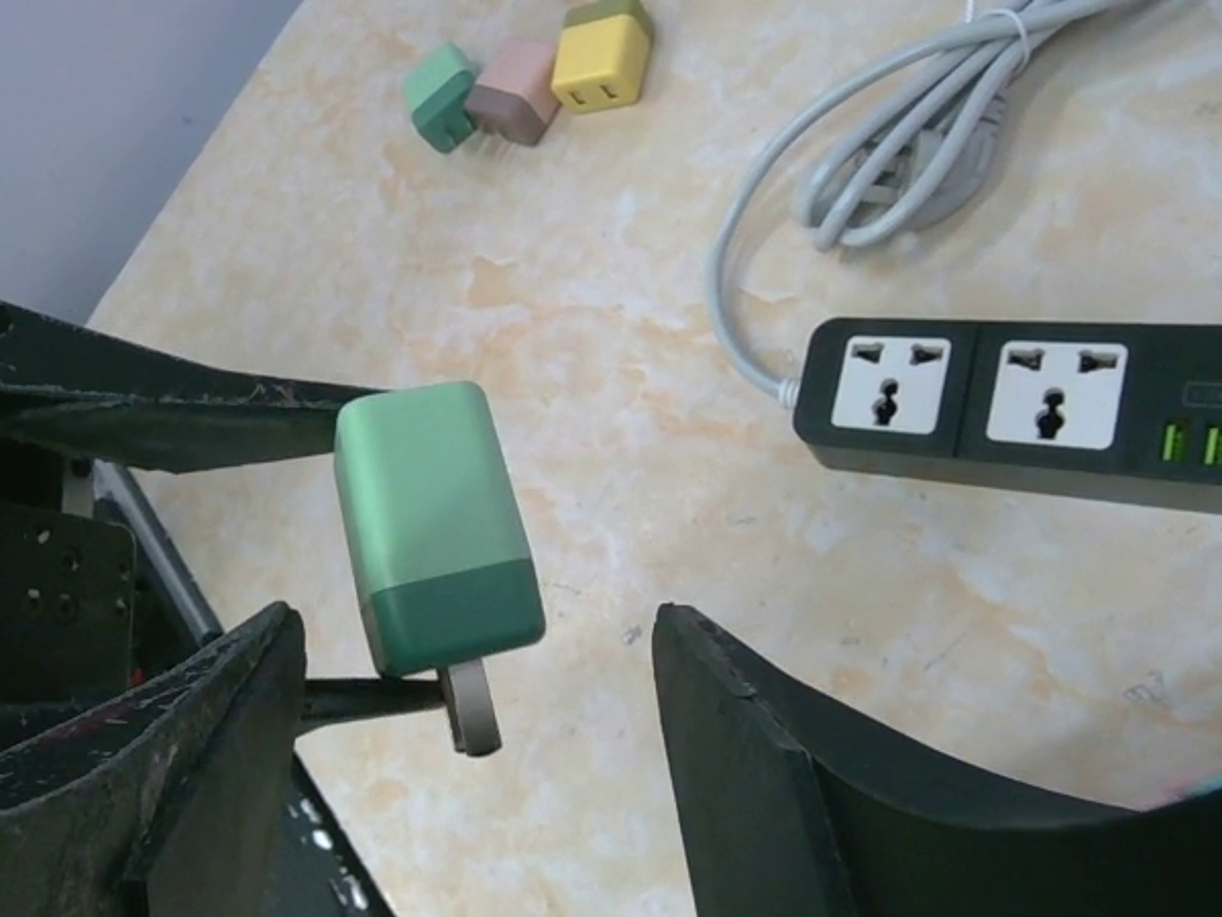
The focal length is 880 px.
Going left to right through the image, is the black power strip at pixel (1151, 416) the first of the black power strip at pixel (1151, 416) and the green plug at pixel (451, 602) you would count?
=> no
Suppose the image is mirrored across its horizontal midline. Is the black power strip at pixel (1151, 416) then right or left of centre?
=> right
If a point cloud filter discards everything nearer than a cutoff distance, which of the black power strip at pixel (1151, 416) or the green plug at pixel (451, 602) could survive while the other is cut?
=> the black power strip
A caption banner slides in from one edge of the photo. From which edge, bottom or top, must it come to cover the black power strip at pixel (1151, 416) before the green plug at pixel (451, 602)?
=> top
